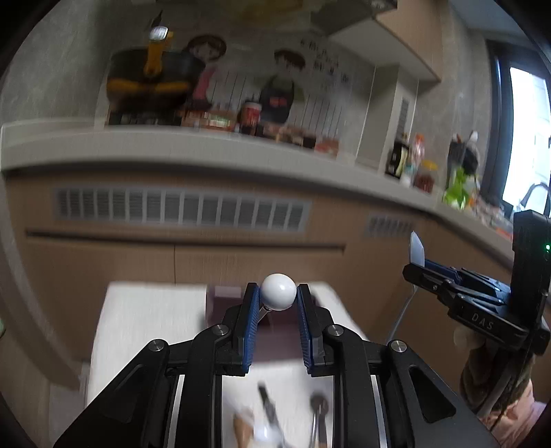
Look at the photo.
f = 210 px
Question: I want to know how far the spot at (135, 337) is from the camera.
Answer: 28.2 cm, roughly.

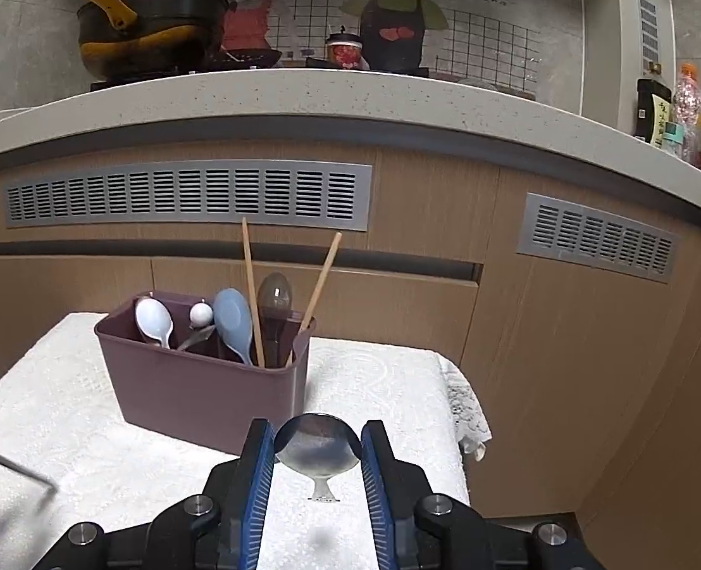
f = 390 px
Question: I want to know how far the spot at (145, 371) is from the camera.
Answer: 29.0 cm, roughly.

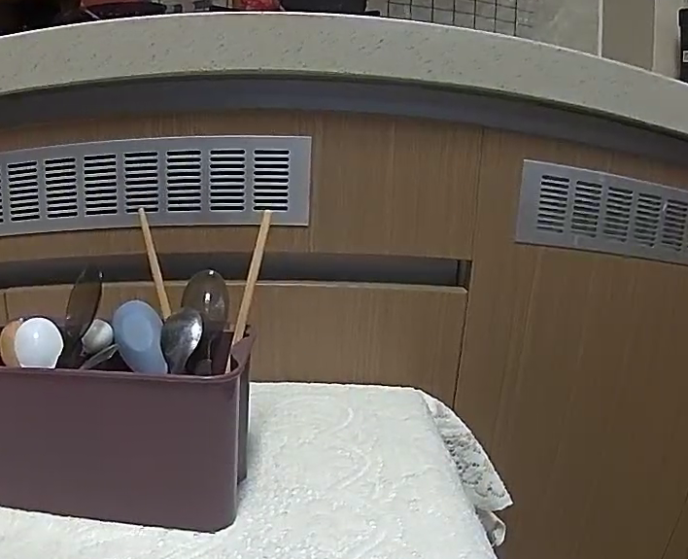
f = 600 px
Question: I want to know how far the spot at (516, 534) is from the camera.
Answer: 64.5 cm, roughly.

